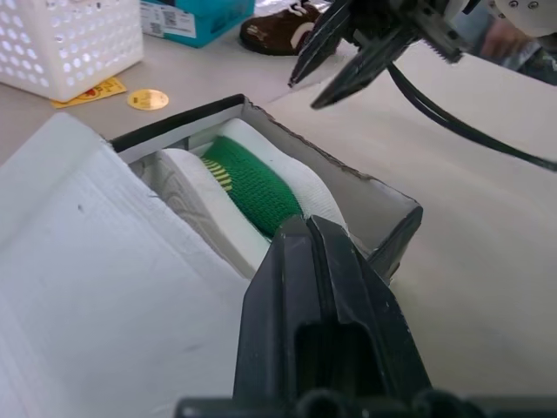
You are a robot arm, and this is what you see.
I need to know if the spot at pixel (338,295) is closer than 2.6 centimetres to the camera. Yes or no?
no

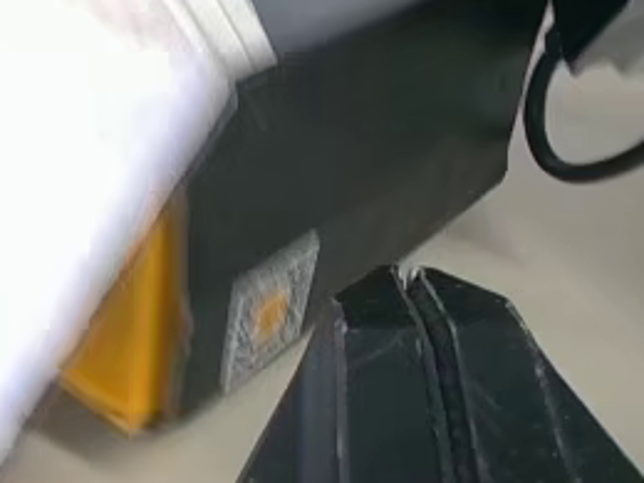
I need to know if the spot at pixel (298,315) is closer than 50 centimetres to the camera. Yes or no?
yes

